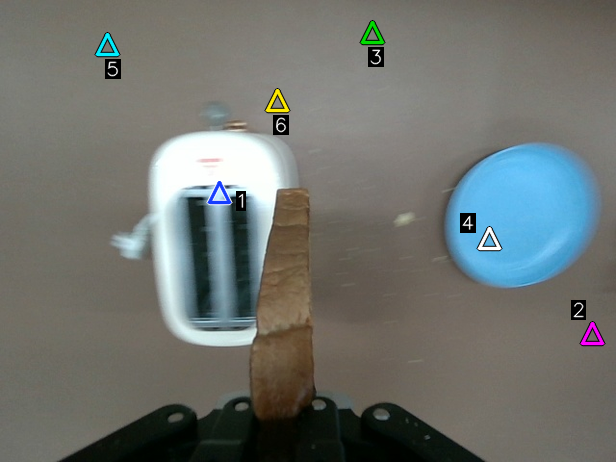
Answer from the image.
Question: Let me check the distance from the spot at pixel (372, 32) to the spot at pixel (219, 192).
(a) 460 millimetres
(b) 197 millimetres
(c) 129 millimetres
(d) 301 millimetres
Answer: d

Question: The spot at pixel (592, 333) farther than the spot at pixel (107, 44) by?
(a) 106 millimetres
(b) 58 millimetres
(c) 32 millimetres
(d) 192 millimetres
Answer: a

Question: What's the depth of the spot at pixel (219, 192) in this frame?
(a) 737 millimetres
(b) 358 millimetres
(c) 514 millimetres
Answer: b

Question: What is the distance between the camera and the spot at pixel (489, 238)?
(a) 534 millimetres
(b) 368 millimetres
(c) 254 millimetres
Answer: a

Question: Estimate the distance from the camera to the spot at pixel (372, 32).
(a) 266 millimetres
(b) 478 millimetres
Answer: b

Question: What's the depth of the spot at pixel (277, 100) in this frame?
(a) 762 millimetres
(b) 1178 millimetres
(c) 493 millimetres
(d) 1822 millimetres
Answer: c

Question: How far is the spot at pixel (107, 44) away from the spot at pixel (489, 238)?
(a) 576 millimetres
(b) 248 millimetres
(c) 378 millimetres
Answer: a

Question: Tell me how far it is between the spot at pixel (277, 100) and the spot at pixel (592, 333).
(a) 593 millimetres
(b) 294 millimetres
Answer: a

